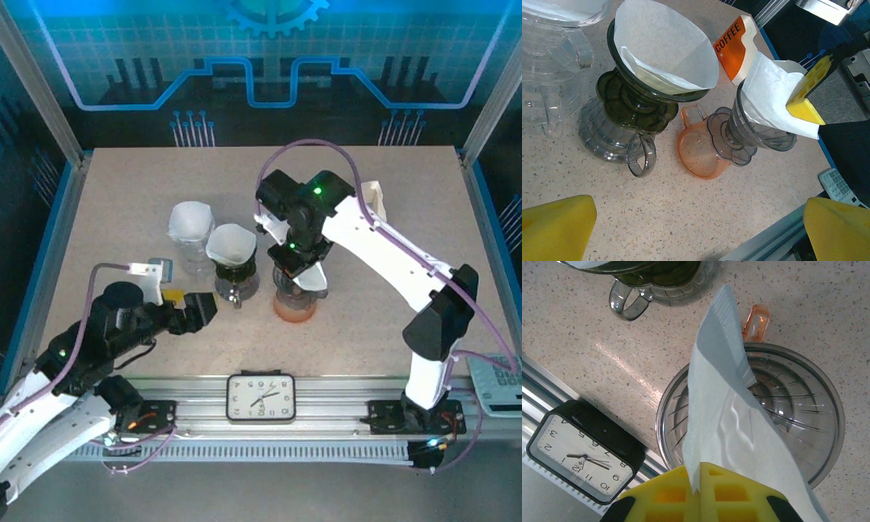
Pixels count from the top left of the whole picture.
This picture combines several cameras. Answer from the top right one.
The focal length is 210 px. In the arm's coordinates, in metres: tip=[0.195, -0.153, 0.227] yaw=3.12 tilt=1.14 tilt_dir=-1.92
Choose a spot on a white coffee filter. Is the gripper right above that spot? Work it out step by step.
White coffee filter: at (769, 95)
Where the gripper would land: (594, 239)
Offset right in the image ≈ 0.103 m
Offset up in the image ≈ 0.132 m
Image right, in the arm's axes = (cos(yaw), sin(yaw)) = (cos(3.12), sin(3.12)) = (-1.000, 0.022)
Image up, in the arm's axes = (-sin(yaw), cos(yaw)) = (-0.022, -1.000)
Move = offset right × image right + offset up × image up = 0.103 × (-1.000, 0.022) + 0.132 × (-0.022, -1.000) = (-0.106, -0.130) m
New position = tip + move = (0.195, -0.153) + (-0.106, -0.130) = (0.089, -0.283) m
Length of the move = √((-0.106)² + (-0.130)²) = 0.168 m
Lined up (within 0.02 m)? 0.168 ≥ 0.02, so no
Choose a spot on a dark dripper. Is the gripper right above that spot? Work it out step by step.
Dark dripper: at (631, 109)
Where the gripper would land: (594, 239)
Offset right in the image ≈ -0.012 m (measured parallel to the ground, though from here the point appears right of the landing spot)
Offset up in the image ≈ 0.126 m
Image right, in the arm's axes = (cos(yaw), sin(yaw)) = (cos(3.12), sin(3.12)) = (-1.000, 0.022)
Image up, in the arm's axes = (-sin(yaw), cos(yaw)) = (-0.022, -1.000)
Move = offset right × image right + offset up × image up = -0.012 × (-1.000, 0.022) + 0.126 × (-0.022, -1.000) = (0.009, -0.126) m
New position = tip + move = (0.195, -0.153) + (0.009, -0.126) = (0.204, -0.279) m
Length of the move = √(0.009² + (-0.126)²) = 0.126 m
Lined up (within 0.02 m)? 0.126 ≥ 0.02, so no
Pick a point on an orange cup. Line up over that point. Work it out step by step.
Orange cup: at (699, 153)
Where the gripper would land: (594, 239)
Offset right in the image ≈ 0.142 m
Offset up in the image ≈ 0.150 m
Image right, in the arm's axes = (cos(yaw), sin(yaw)) = (cos(3.12), sin(3.12)) = (-1.000, 0.022)
Image up, in the arm's axes = (-sin(yaw), cos(yaw)) = (-0.022, -1.000)
Move = offset right × image right + offset up × image up = 0.142 × (-1.000, 0.022) + 0.150 × (-0.022, -1.000) = (-0.145, -0.147) m
New position = tip + move = (0.195, -0.153) + (-0.145, -0.147) = (0.050, -0.300) m
Length of the move = √((-0.145)² + (-0.147)²) = 0.206 m
Lined up before the move (within 0.02 m)? 0.206 ≥ 0.02, so no
